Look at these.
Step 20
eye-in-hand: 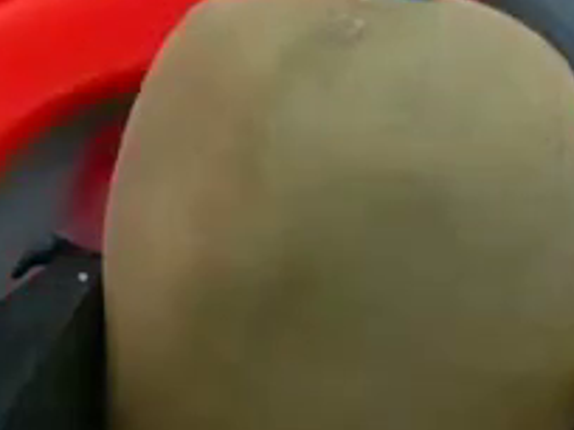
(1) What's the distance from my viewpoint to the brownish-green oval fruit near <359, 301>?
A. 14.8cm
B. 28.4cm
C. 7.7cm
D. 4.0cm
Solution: C
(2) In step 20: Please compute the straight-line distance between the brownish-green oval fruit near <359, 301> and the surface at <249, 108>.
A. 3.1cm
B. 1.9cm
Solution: B
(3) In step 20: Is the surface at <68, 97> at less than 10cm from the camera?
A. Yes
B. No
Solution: B
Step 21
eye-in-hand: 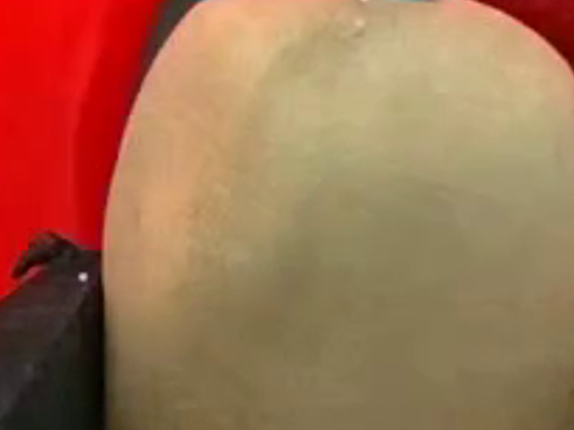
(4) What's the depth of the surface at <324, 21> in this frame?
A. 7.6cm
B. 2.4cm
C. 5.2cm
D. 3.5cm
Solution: A
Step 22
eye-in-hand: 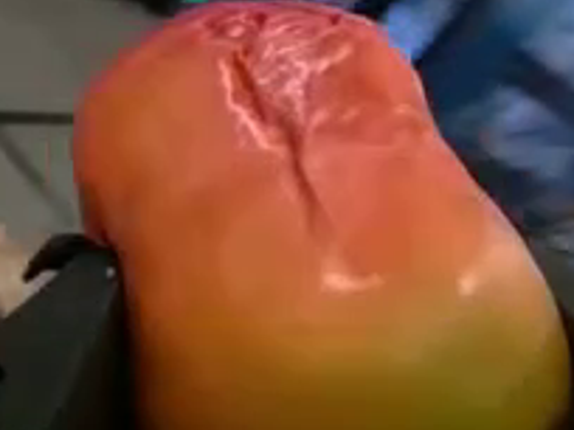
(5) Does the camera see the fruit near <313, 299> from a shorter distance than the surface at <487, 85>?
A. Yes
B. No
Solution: A
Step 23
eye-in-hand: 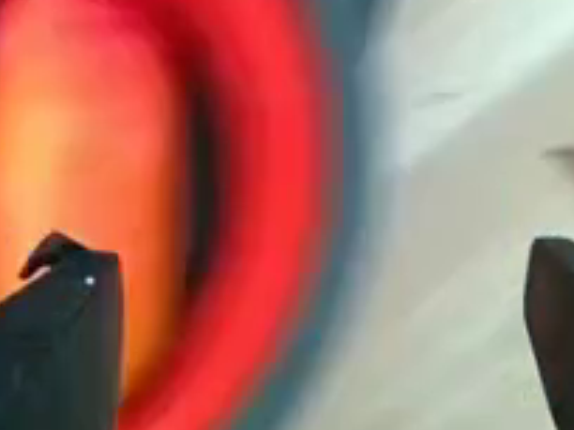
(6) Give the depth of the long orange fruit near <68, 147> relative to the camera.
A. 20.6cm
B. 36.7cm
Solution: A
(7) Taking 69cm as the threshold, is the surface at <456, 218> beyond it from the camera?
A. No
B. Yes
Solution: A
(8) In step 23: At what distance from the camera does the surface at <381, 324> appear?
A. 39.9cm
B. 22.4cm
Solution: A
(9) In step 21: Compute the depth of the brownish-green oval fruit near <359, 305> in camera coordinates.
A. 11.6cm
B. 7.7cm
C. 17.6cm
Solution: B
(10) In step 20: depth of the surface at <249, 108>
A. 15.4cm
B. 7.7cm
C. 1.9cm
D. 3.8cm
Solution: B
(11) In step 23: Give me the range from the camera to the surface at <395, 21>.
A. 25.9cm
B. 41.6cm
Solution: B
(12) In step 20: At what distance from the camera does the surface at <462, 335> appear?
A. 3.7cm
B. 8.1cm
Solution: B
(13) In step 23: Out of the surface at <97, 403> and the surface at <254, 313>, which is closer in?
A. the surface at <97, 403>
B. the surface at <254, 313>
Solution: A
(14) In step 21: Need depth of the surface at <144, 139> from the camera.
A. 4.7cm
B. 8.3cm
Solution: B
